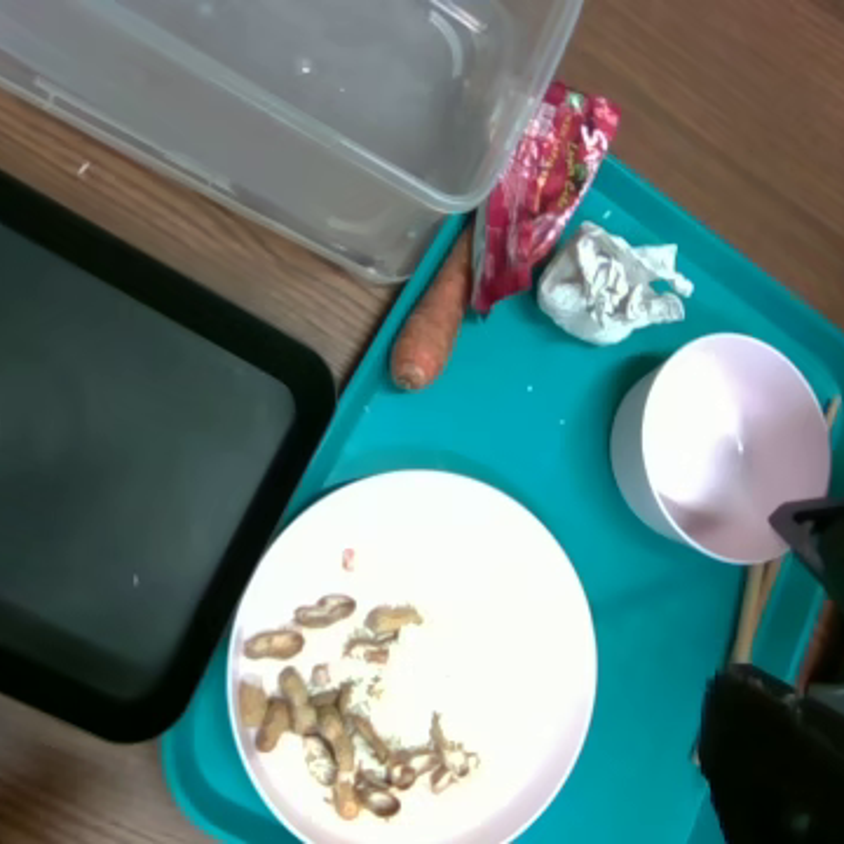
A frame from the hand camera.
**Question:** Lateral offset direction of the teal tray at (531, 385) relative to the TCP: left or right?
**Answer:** Right

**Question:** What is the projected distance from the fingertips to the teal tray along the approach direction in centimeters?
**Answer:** 31 centimetres

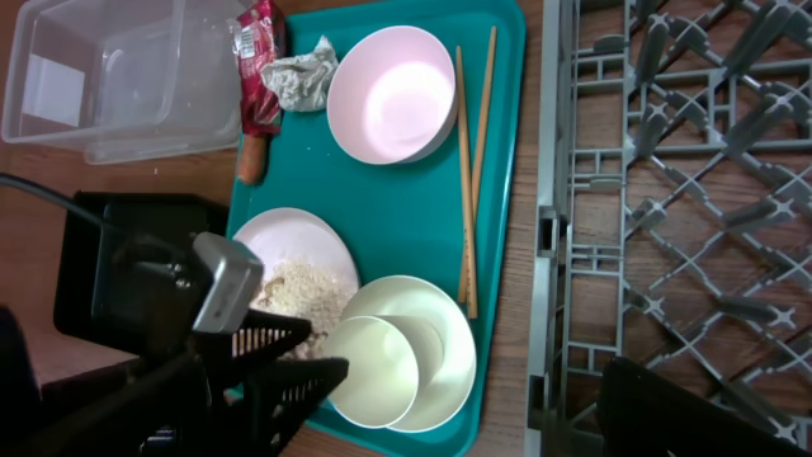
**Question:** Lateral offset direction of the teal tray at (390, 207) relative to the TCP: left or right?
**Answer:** Left

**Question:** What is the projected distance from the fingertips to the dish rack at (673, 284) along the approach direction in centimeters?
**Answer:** 17 centimetres

